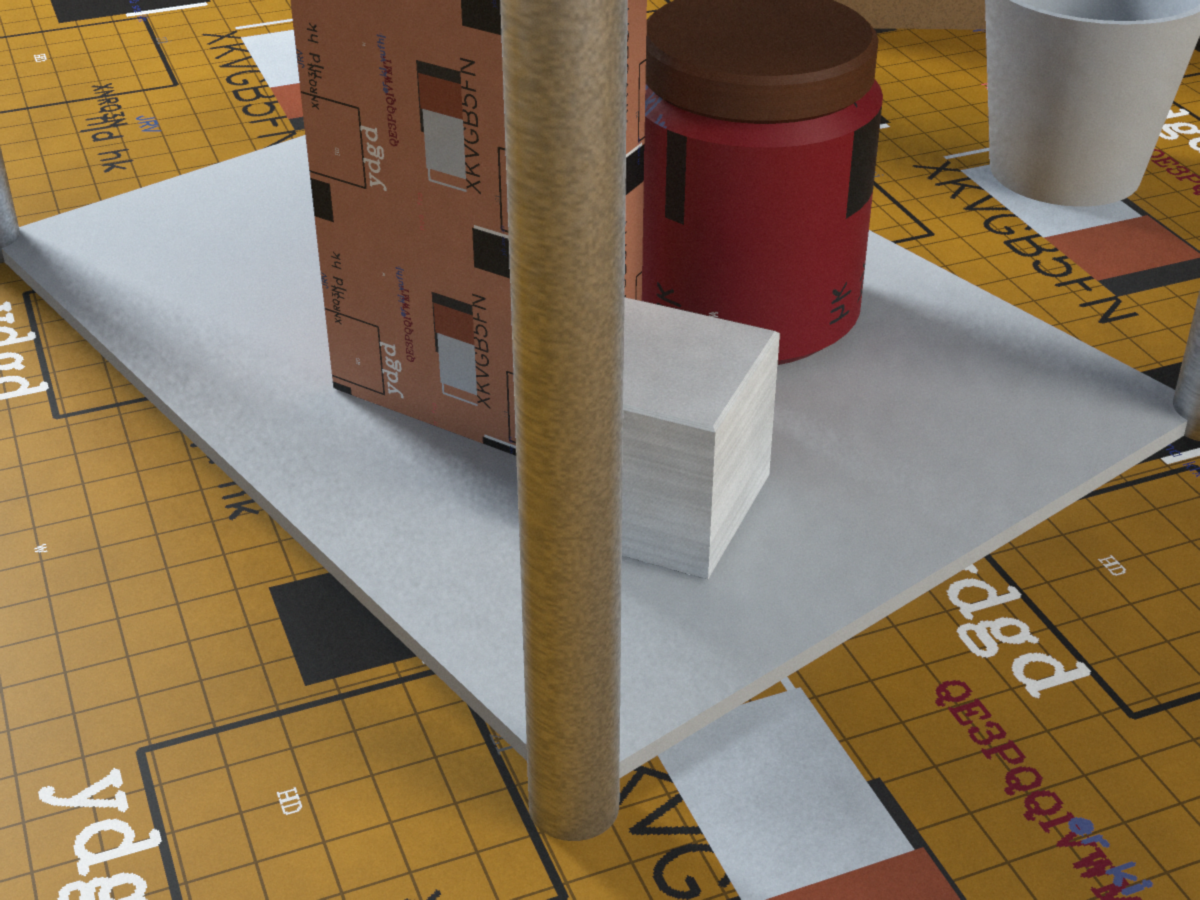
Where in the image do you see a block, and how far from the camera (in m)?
(692, 432), 0.439 m

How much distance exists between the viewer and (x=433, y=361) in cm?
50.9

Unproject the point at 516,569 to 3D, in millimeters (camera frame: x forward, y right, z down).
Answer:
(470, -23, 33)

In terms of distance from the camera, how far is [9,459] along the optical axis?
20.49 inches

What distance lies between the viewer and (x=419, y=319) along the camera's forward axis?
50.3 centimetres

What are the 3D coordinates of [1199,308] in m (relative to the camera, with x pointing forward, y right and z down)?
(0.510, 0.179, -0.042)

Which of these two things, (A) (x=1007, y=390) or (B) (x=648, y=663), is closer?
(B) (x=648, y=663)

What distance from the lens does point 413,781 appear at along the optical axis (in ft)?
1.362

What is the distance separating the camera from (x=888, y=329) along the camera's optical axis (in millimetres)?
569

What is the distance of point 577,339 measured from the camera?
0.318 meters

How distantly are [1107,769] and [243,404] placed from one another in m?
0.278

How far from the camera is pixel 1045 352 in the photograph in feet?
1.831

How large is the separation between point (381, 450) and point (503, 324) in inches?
2.36

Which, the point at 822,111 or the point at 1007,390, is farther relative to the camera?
the point at 1007,390

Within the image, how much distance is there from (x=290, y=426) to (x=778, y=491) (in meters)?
0.150

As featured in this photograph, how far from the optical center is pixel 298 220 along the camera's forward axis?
0.630m

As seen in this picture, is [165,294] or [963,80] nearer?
[165,294]

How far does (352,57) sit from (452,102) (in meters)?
0.033
